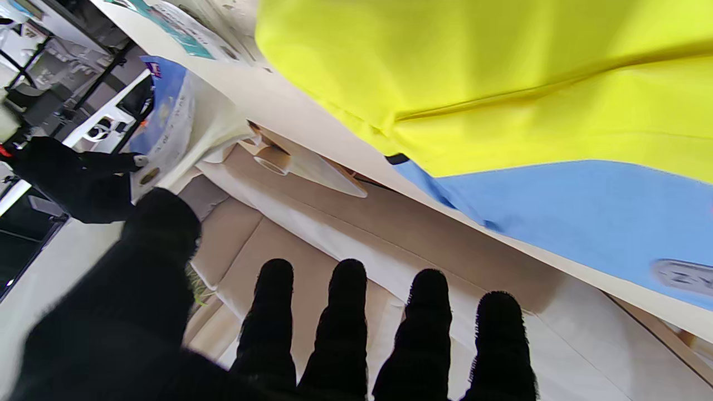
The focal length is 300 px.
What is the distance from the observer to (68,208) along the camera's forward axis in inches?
13.13

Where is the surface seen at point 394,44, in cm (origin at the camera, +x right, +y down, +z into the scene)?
(2.9, -8.8, 16.6)

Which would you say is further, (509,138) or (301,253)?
(301,253)

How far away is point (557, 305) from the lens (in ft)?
1.501

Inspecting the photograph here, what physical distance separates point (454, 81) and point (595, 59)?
0.066 m

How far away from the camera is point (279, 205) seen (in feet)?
2.348

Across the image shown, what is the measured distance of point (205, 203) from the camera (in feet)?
2.755

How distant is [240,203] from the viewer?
802 mm

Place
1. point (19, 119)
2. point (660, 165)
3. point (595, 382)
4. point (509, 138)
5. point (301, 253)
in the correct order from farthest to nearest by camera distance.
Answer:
1. point (301, 253)
2. point (595, 382)
3. point (19, 119)
4. point (509, 138)
5. point (660, 165)

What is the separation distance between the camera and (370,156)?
0.470m

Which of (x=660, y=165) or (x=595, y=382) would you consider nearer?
(x=660, y=165)

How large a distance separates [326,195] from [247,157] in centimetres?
29.1

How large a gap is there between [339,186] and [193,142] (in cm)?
35.2

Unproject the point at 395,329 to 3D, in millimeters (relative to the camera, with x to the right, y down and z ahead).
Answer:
(97, 220, 545)

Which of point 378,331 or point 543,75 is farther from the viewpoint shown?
point 378,331

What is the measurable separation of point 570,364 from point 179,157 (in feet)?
1.997

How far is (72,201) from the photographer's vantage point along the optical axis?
0.332m

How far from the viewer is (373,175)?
538 millimetres

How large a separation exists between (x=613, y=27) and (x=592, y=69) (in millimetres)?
20

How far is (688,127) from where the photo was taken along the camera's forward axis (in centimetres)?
11.6

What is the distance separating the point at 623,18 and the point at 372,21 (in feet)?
0.332

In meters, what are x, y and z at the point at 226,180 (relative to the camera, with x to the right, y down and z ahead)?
(-0.313, -0.073, 0.834)

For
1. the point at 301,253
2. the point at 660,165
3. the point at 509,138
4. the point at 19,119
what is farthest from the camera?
the point at 301,253
